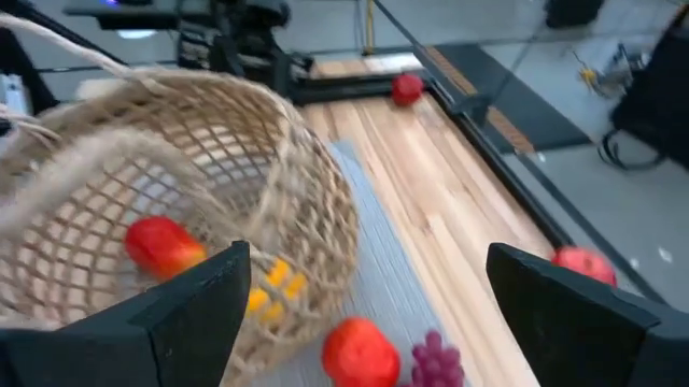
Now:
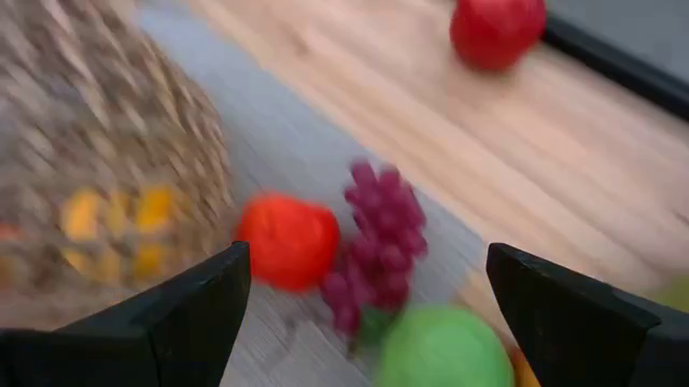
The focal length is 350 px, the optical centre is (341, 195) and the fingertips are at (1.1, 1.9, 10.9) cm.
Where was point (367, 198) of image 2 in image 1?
[429, 361]
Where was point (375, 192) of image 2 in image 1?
[436, 360]
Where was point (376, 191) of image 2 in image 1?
[437, 360]
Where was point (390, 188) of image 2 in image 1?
[450, 365]
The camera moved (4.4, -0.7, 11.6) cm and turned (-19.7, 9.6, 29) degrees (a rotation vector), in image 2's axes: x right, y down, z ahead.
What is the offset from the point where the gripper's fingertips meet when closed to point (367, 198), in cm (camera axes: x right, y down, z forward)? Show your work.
In image 1: (429, 361)
Lens distortion: small
Without the rotation = (429, 361) rotated by (19.7, -9.6, -29) degrees = (400, 189)
Shift in x = 400 - 367 = 33 px
Pixels from centre = 400 - 341 = 59 px
Depth = (focal length * move right - pixels from centre * move ahead) / shift = (350 * 4.4 - 59 * 11.6) / 33 = (1540 - 684.4) / 33 = 855.6 / 33 = 25.9 cm
Right of the camera = (x - centre x) * depth / focal length = (367 - 341) * 25.9 / 350 = 1.9 cm
Down from the camera = (y - centre y) * depth / focal length = (198 - 195) * 25.9 / 350 = 0.2 cm
Offset = (right, down, depth) - fingertips = (1.9, 0.2, 25.9) - (1.1, 1.9, 10.9) = (0.8, -1.7, 15.0) cm
Between the fingers? no
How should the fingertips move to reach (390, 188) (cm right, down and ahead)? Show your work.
In image 1: (450, 365)
Lens distortion: small
Without the rotation = (450, 365) rotated by (19.7, -9.6, -29) degrees = (417, 183)
Shift in x = 417 - 390 = 27 px
Pixels from centre = 417 - 341 = 76 px
Depth = (focal length * move right - pixels from centre * move ahead) / shift = (350 * 4.4 - 76 * 11.6) / 27 = (1540 - 881.6) / 27 = 658.4 / 27 = 24.4 cm
Right of the camera = (x - centre x) * depth / focal length = (390 - 341) * 24.4 / 350 = 3.4 cm
Down from the camera = (y - centre y) * depth / focal length = (188 - 195) * 24.4 / 350 = -0.5 cm
Offset = (right, down, depth) - fingertips = (3.4, -0.5, 24.4) - (1.1, 1.9, 10.9) = (2.3, -2.4, 13.5) cm
Between the fingers? no
